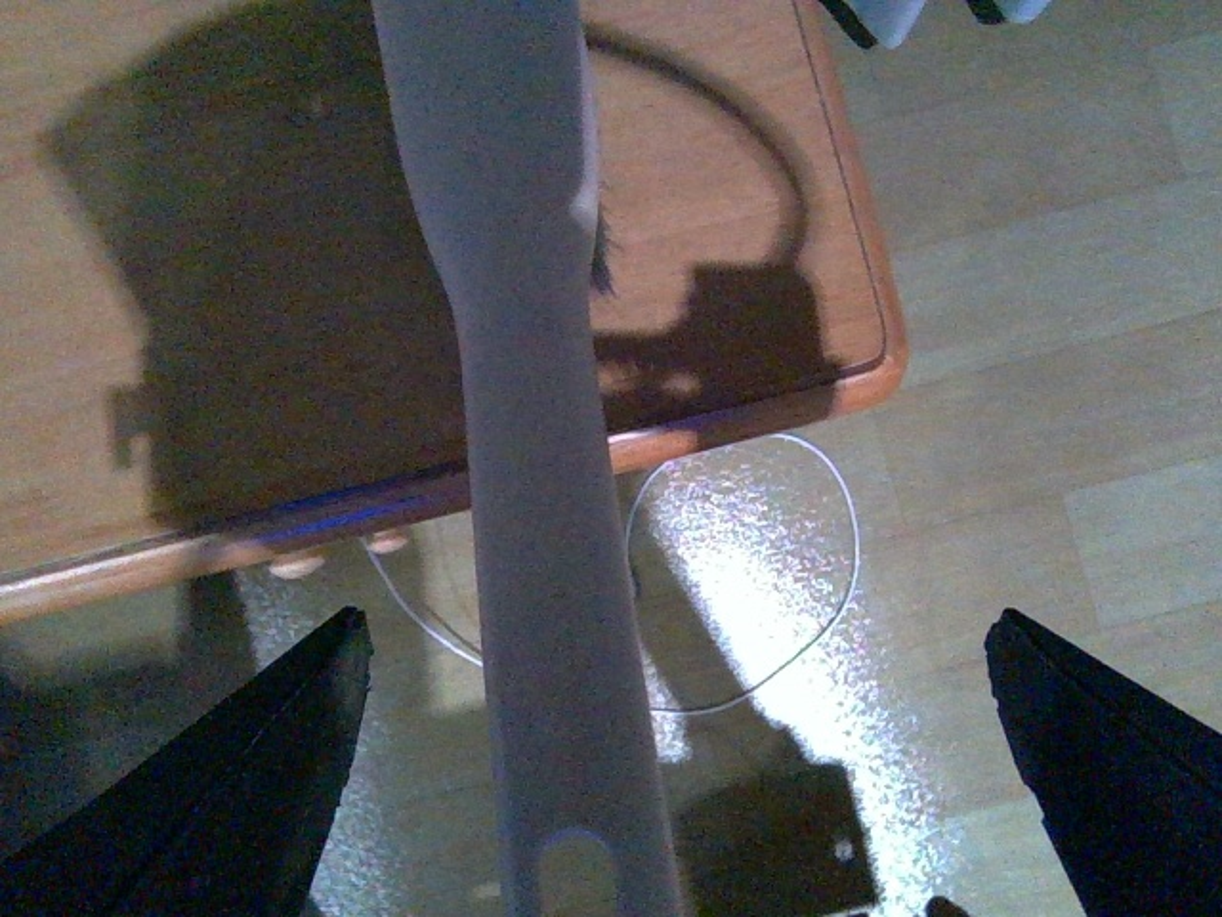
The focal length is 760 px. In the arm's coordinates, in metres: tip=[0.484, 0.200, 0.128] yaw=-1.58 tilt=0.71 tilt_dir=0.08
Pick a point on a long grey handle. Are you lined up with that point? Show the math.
Long grey handle: at (579, 696)
Where the gripper would land, going straight down: (663, 610)
Offset right in the picture ≈ -0.011 m
Offset up in the picture ≈ -0.007 m
Picture right, in the arm's axes = (cos(yaw), sin(yaw)) = (cos(-1.58), sin(-1.58)) = (-0.009, -1.000)
Picture up, in the arm's axes = (-sin(yaw), cos(yaw)) = (1.000, -0.009)
Move = offset right * picture right + offset up * picture up = -0.011 * (-0.009, -1.000) + (-0.007) * (1.000, -0.009) = (-0.007, 0.011) m
Goal = tip + move = (0.484, 0.200) + (-0.007, 0.011) = (0.477, 0.211) m
Length of the move = sqrt((-0.007)^2 + 0.011^2) = 0.013 m
Lined up (within 0.02 m)? 0.013 < 0.02, so yes
